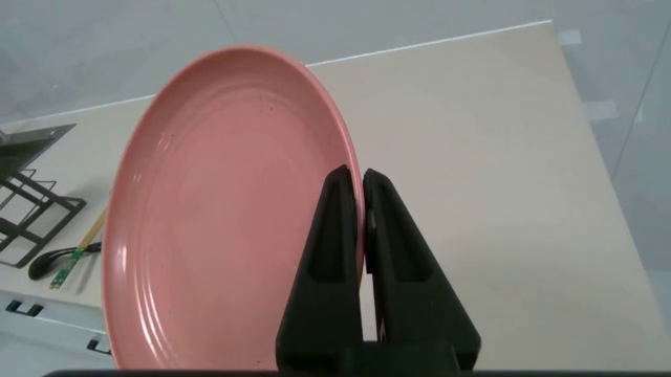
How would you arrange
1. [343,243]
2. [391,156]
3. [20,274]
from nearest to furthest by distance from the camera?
1. [343,243]
2. [391,156]
3. [20,274]

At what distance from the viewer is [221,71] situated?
0.158 meters

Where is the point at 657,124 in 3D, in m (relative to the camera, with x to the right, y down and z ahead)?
(0.636, -0.130, 0.657)

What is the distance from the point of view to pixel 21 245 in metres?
0.630

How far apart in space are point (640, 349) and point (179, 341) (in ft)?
0.996

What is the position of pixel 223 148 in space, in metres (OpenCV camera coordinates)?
(-0.054, -0.021, 0.170)

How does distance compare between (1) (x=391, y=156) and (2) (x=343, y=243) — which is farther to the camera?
(1) (x=391, y=156)

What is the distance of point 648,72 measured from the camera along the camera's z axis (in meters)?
0.601

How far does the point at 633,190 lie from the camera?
0.784m

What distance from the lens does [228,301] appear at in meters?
0.160

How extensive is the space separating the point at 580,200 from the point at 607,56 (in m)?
0.439

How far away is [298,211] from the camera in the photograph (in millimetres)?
144

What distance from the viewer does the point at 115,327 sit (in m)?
0.174

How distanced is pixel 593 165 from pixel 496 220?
0.401 feet

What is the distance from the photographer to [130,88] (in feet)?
3.289

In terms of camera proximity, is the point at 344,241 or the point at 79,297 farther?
the point at 79,297

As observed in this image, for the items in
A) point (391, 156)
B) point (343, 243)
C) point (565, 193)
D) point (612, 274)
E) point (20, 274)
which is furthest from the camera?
point (20, 274)

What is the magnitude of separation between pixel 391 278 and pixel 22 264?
29.29 inches

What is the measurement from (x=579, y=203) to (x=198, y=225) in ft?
1.139

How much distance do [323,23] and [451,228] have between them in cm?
52.9

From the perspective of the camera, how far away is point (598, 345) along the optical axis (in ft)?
0.816

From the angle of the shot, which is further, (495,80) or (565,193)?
(495,80)

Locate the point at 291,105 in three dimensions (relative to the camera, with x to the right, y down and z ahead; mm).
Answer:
(-17, -36, 146)
